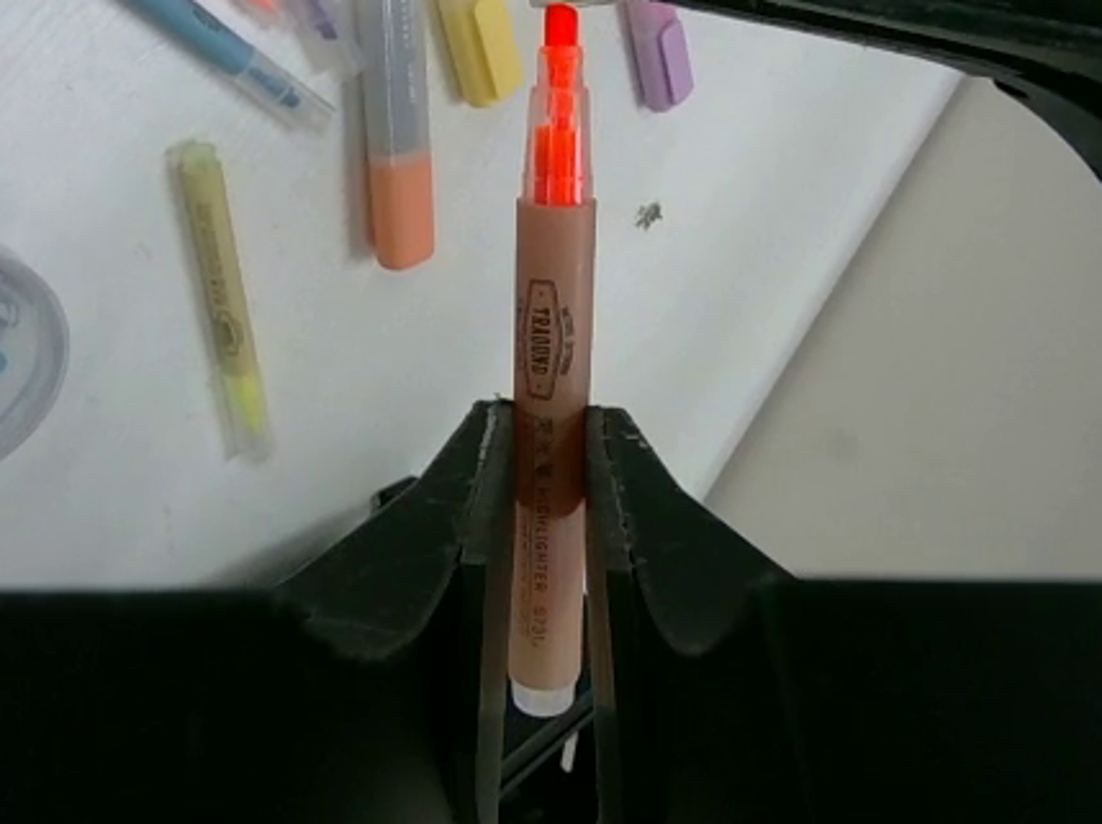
Q1. Need the orange highlighter at column 558, row 201's length.
A1. The maximum extent of the orange highlighter at column 558, row 201 is roughly 10.5 cm.

Q2. How far away from the viewer does the thin yellow pen at column 199, row 168 sit?
A2. Measured from the camera, the thin yellow pen at column 199, row 168 is 29.7 cm away.

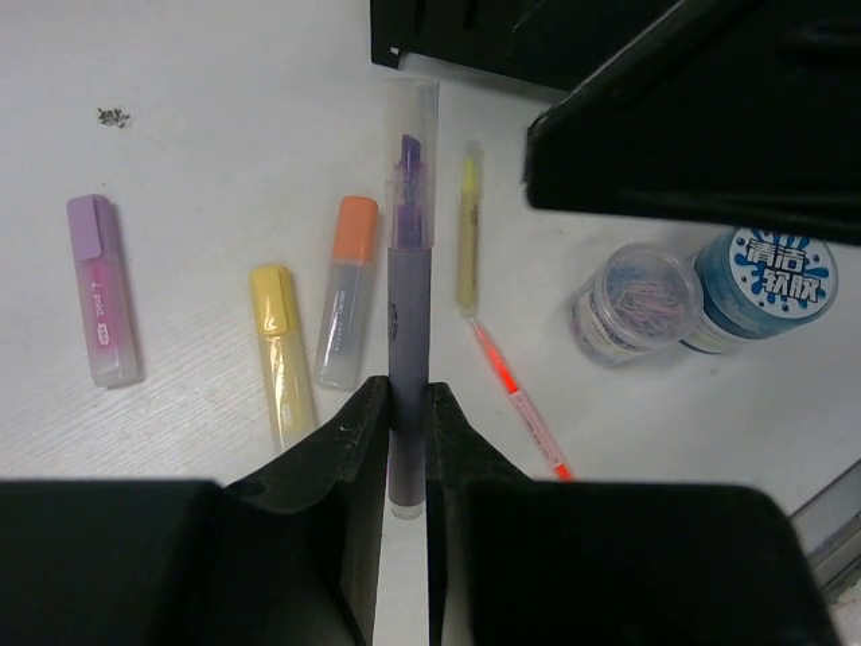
Q3. Need the pink highlighter at column 100, row 283's length.
A3. The maximum extent of the pink highlighter at column 100, row 283 is roughly 11.5 cm.

Q4. How far away from the viewer does the thin orange pen at column 542, row 438 sit?
A4. Measured from the camera, the thin orange pen at column 542, row 438 is 30.9 cm away.

